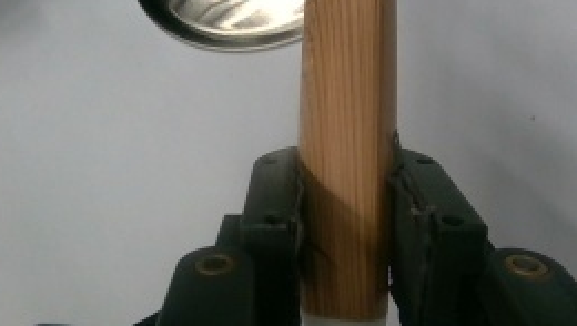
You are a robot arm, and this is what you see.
Query: What distance separates the wooden utensil handle at x=349, y=69 from the camera? Measure in cm. Round it.
Result: 10 cm.
Query: What's the distance to the point at x=489, y=98 from the camera position? Measure in cm. Round it.
Result: 18 cm.
Query: 6 cm: is the point at x=367, y=236 farther than that from the camera? Reply YES or NO.
Result: YES.
Query: Tell me how far into the scene the point at x=553, y=21 sits, measured from the camera. Measure in cm. Round it.
Result: 18 cm.
Query: Compute the depth of the point at x=114, y=189 in camera coordinates. Measure in cm. Round it.
Result: 21 cm.
Query: How much distance separates the camera from the point at x=429, y=67? Measure in cm. Round it.
Result: 19 cm.
Query: Seen from the camera, which is farther off, the point at x=132, y=267 or the point at x=389, y=27?
Result: The point at x=132, y=267.
Query: Find the real distance, not the image one, between the point at x=489, y=98 and the point at x=553, y=21. Measure in cm. Round it.
Result: 4 cm.
